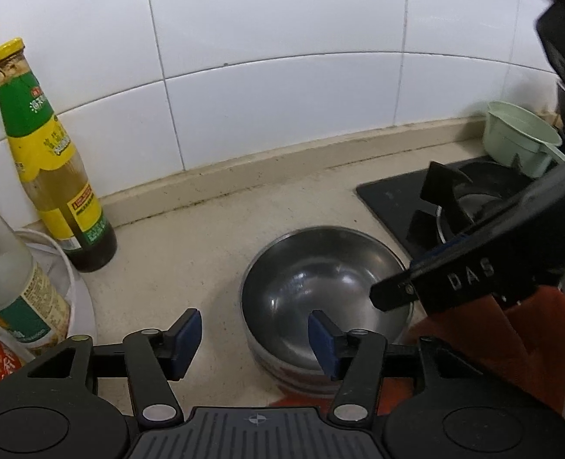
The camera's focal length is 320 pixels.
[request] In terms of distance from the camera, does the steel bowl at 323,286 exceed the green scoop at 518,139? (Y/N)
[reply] N.
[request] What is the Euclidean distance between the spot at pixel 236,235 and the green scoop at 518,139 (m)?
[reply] It's about 0.475 m.
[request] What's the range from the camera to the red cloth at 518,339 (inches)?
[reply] It's 8.6 in away.
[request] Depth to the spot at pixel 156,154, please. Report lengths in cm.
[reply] The camera is 36.6 cm from the spot at pixel 156,154.
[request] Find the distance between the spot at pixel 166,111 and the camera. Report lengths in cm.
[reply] Somewhere near 33.6 cm.
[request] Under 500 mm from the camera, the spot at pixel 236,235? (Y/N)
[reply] Y.
